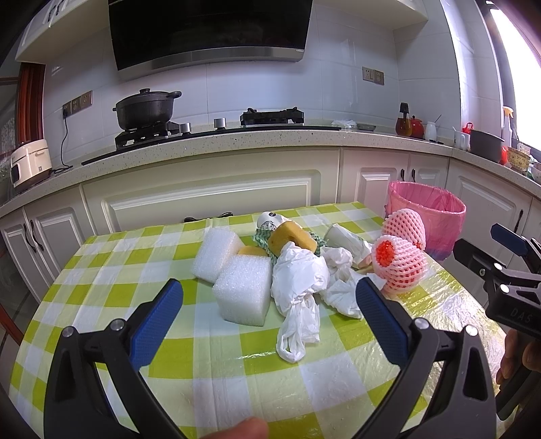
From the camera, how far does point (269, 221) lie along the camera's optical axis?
1.250 ft

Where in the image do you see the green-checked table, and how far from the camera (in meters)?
[237, 378], 0.169 meters

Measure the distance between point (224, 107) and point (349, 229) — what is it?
84.2 centimetres

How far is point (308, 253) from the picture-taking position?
0.260 metres

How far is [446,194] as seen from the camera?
1.473 ft

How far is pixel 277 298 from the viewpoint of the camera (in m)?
0.229

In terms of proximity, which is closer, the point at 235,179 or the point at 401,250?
the point at 401,250

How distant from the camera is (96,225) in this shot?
0.460 meters

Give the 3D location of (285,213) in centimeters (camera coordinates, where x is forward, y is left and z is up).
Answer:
(51.8, -4.1, 2.2)

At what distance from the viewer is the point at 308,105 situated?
3.190 ft

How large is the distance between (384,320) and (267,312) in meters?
0.199

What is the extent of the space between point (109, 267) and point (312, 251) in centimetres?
39.3

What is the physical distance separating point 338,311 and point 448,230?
1.155 ft

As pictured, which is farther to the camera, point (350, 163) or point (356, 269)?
point (350, 163)

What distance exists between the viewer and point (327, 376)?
6.53 inches

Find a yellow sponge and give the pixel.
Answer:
[291, 239]

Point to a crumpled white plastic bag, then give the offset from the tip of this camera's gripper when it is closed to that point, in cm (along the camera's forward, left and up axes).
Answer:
(299,287), offset (9.1, -3.4, -3.7)

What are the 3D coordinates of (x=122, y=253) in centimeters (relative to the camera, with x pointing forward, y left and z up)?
(37.5, 32.4, -6.8)

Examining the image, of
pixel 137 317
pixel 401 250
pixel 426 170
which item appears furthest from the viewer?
pixel 426 170

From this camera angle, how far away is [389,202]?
1.523ft
